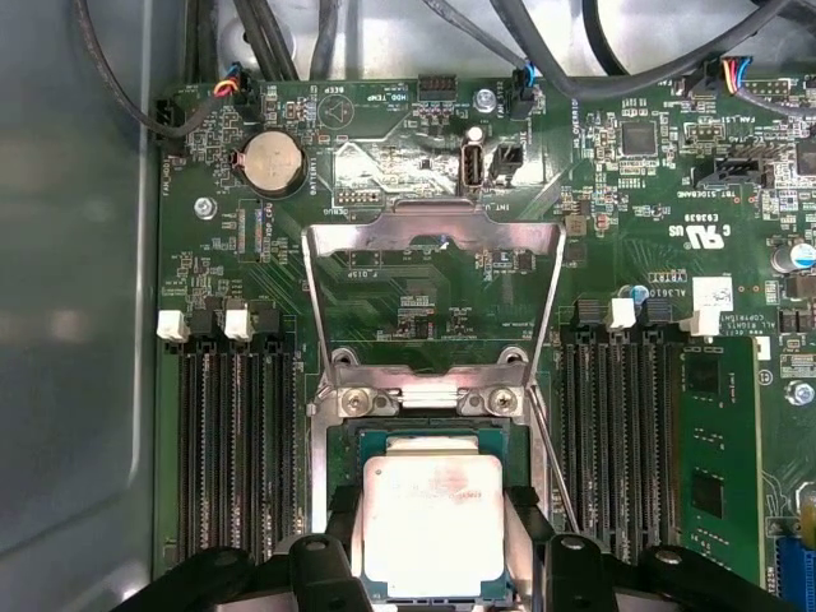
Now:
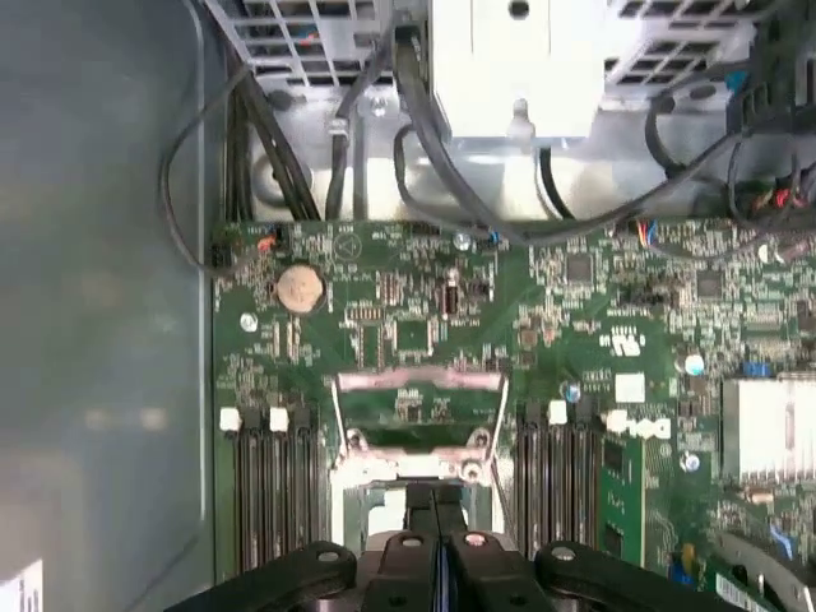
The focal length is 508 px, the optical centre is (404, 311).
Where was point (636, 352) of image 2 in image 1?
[719, 245]
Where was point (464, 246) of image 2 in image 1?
[488, 109]
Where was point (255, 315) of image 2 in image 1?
[214, 200]
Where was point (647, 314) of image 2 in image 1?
[731, 195]
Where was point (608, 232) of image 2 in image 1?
[676, 91]
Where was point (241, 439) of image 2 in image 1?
[191, 357]
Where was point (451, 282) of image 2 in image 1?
[473, 141]
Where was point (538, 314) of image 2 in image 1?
[587, 196]
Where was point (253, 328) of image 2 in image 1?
[210, 215]
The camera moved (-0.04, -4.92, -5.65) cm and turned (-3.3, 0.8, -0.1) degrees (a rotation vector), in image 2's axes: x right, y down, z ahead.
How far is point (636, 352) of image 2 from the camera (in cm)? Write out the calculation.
Same point in image 1: (719, 245)
Lens distortion: small
Corrected for the turn = (719, 245) rotated by (3.3, -0.8, 0.1) degrees = (712, 216)
Parallax in y = 216 - 352 = -136 px
Pixels from centre = 216 - 311 = -95 px
Depth = (focal length · move down - pixels from centre · move ahead) / parallax = (508 · (-4.92) - (-95) · (-5.65)) / (-136) = (-2499.36 - 536.75) / (-136) = -3036.11 / (-136) = 22.3 cm
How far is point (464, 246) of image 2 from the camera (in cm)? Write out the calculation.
Same point in image 1: (488, 109)
Lens distortion: small
Corrected for the turn = (488, 109) rotated by (3.3, -0.8, 0.1) degrees = (483, 75)
Parallax in y = 75 - 246 = -171 px
Pixels from centre = 75 - 311 = -236 px
Depth = (focal length · move down - pixels from centre · move ahead) / parallax = (508 · (-4.92) - (-236) · (-5.65)) / (-171) = (-2499.36 - 1333.4) / (-171) = -3832.76 / (-171) = 22.4 cm
